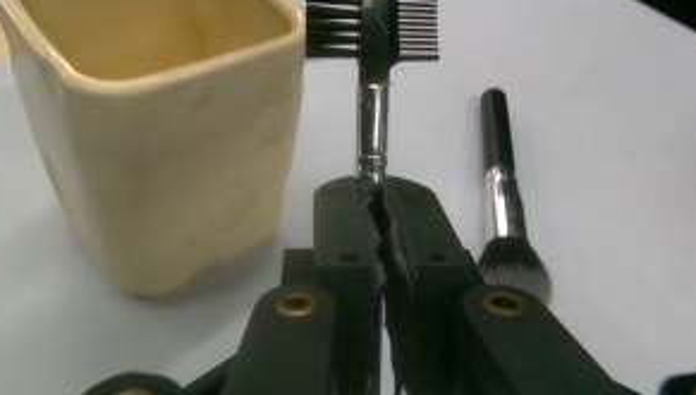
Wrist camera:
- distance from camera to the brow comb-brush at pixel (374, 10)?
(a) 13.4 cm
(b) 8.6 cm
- b
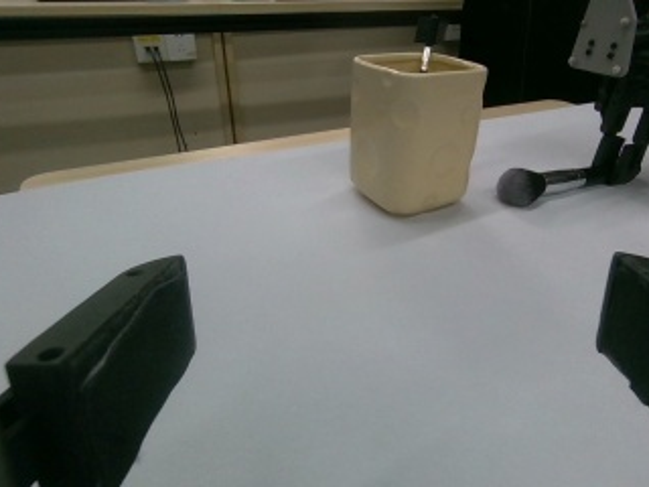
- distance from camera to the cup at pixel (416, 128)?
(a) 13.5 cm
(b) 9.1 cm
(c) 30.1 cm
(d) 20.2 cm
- c
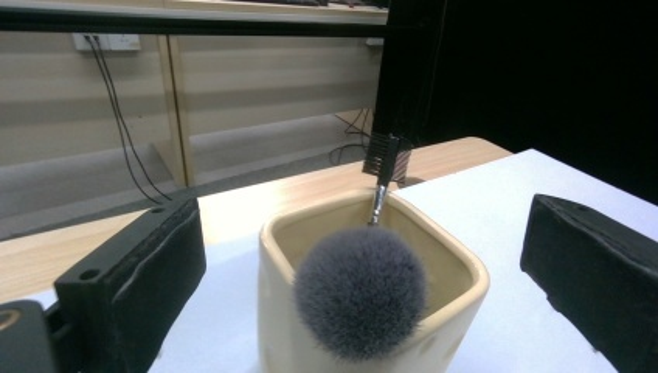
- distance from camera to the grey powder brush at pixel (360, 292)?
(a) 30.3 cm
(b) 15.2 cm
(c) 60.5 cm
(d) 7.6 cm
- d
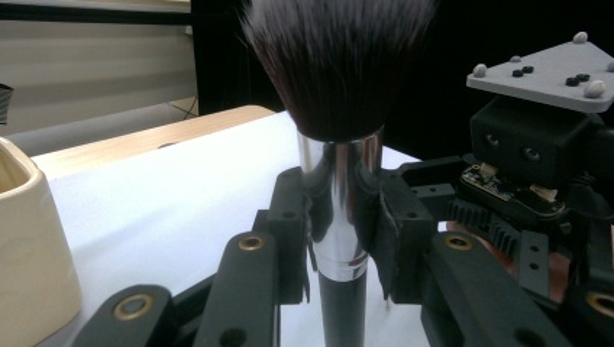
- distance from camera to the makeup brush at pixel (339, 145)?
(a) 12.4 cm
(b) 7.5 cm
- b
